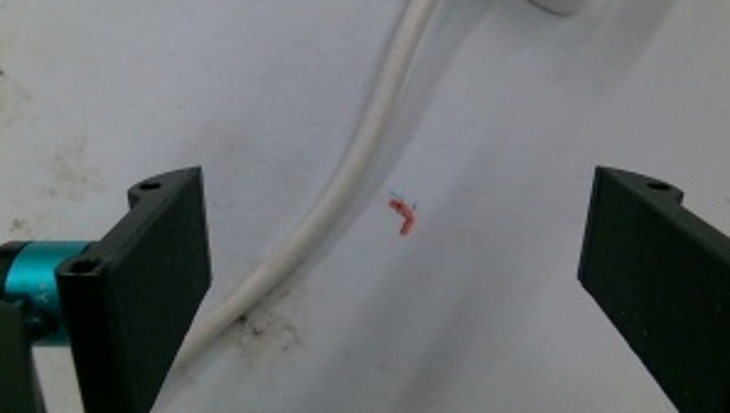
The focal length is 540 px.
how far away is pixel (458,40) from the camera in this shot
I need it in centimeters. No need to be exact. Number only.
Answer: 17
I want to know how far pixel (173,141) is from pixel (674,8). I need it in centimeters. No need to be exact. Number only.
Answer: 17
How far is pixel (153,251) from me, looking through this camera, in centimeters? No need to be exact. Number only.
Answer: 8
